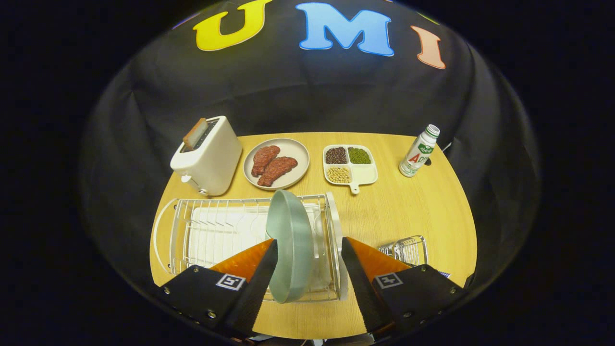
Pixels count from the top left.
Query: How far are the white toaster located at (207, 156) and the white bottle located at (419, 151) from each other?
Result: 20.9 in.
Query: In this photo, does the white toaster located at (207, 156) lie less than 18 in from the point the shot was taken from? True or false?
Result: True.
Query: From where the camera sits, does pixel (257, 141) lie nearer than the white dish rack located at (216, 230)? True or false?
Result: False.
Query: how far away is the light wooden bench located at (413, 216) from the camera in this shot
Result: 13.7 in.
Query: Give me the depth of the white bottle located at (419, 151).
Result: 13.3 in.
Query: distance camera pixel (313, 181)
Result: 16.8 in.
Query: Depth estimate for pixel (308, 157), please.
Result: 17.3 in.
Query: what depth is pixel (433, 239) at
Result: 11.8 in.
